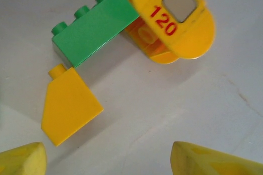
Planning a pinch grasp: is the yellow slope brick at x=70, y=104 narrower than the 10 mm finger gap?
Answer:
No
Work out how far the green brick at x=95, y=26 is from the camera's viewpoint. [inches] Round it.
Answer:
About 4 in
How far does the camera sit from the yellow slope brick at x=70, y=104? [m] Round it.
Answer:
About 0.10 m
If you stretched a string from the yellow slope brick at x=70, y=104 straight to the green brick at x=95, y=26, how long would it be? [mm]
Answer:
About 44 mm
